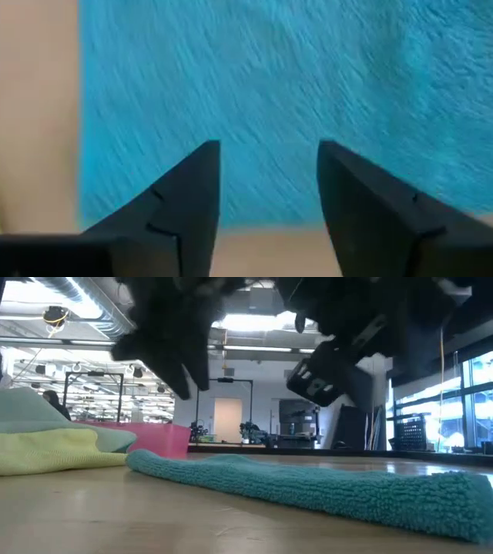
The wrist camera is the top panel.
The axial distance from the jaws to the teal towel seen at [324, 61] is 96 mm.
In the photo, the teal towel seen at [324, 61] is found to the right of the gripper.
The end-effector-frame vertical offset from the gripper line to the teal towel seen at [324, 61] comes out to 1 mm up.
